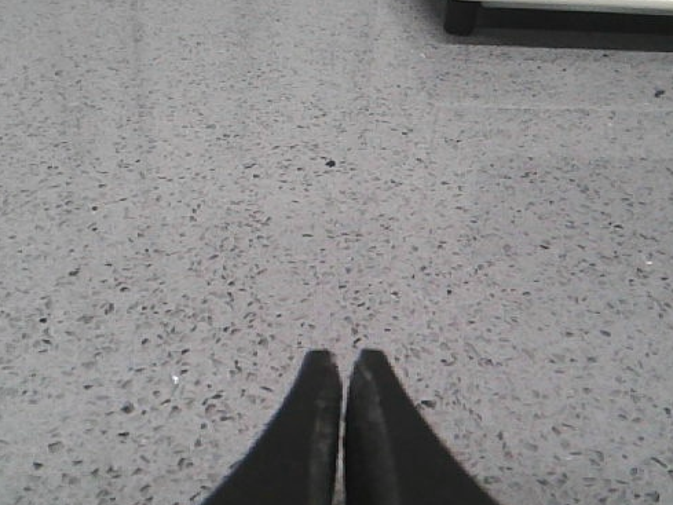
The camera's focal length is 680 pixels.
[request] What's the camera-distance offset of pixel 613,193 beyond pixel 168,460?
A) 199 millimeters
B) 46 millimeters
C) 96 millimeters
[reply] C
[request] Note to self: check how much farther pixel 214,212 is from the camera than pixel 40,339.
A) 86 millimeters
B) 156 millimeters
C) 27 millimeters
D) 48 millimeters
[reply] D
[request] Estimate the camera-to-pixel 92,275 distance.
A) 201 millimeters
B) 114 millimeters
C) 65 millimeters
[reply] A
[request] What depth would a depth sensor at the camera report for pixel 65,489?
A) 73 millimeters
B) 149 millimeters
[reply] B
